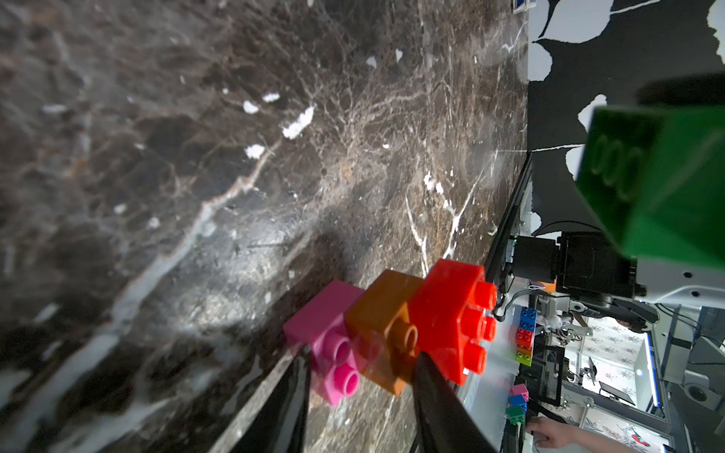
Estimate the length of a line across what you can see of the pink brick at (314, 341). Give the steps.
Actual span: about 2.4 cm
Edges: (287, 340), (350, 343)
Span in pixels = sqrt((350 - 287)^2 + (343 - 340)^2) = 63 px
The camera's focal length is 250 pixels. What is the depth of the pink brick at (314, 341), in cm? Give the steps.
Depth = focal length * actual span / span in pixels = 250 * 2.4 / 63 = 9.5 cm
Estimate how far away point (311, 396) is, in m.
0.12
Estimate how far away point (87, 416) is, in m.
0.06
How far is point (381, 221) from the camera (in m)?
0.15
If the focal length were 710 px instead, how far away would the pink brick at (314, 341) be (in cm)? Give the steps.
Depth = focal length * actual span / span in pixels = 710 * 2.4 / 63 = 27.0 cm
